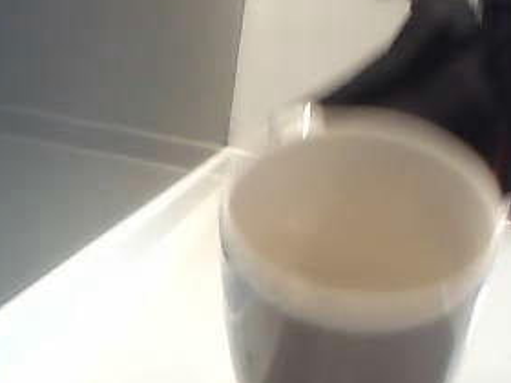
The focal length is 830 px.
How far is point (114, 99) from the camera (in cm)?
80.4
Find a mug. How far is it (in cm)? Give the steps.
Position in the image: (360, 225)
Endpoints: (221, 239), (465, 325)
Apparent span = √((465 − 221)² + (325 − 239)²) = 259 px
True span ≈ 8.1 cm
Distance from the camera = focal length × true span / apparent span = 830 × 8.1 / 259 = 26.0 cm
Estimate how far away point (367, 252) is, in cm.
27.9
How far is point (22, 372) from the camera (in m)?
0.63
